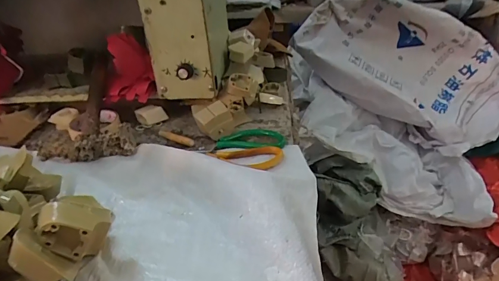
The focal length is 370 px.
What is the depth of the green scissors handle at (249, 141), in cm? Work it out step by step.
Endpoints: (216, 142), (287, 141)
Physical span ~ 10.6 cm
Apparent span = sqrt((287 - 216)**2 + (142 - 141)**2) = 71 px
Distance = focal length * physical span / apparent span = 370 * 10.6 / 71 = 55.2 cm
